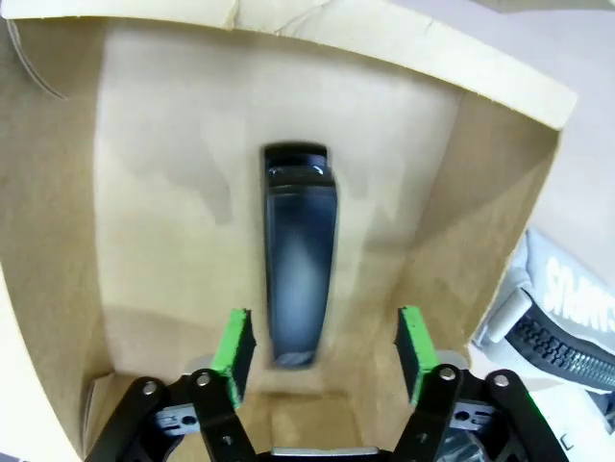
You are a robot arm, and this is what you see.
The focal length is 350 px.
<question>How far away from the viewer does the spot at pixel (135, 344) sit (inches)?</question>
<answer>8.3 in</answer>
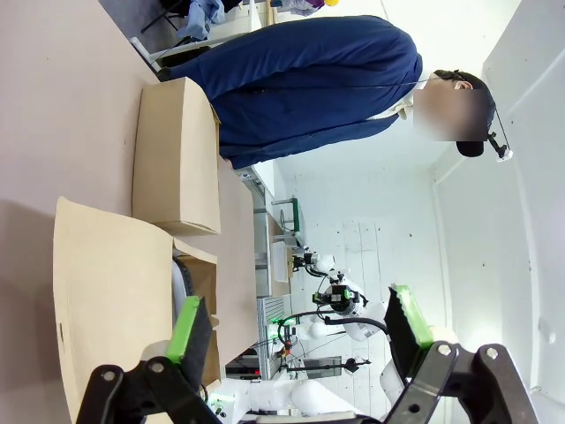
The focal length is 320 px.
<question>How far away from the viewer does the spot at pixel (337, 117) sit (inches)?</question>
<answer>31.9 in</answer>
